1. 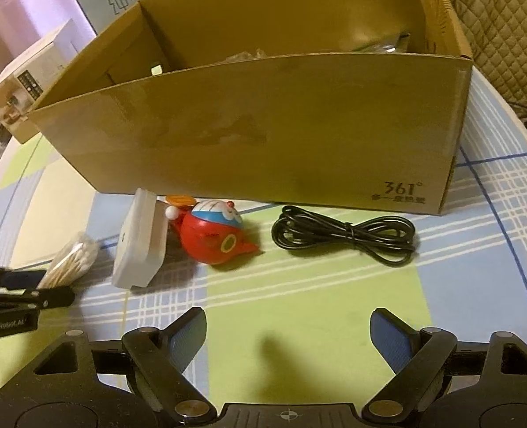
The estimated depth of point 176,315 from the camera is 0.23 metres.
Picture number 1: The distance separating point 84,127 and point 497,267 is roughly 0.32 metres.
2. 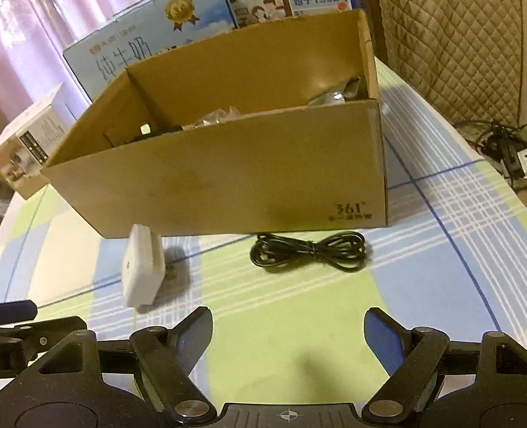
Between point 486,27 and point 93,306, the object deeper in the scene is point 486,27.
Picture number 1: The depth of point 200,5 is 0.33 metres.
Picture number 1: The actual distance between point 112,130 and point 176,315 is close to 0.15 metres.
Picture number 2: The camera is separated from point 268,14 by 0.50 metres.
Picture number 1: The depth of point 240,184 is 0.25 metres.
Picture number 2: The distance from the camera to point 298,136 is 0.21 metres.
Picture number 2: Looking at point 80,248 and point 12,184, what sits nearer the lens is point 80,248.
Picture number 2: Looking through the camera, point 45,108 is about 0.48 metres away.
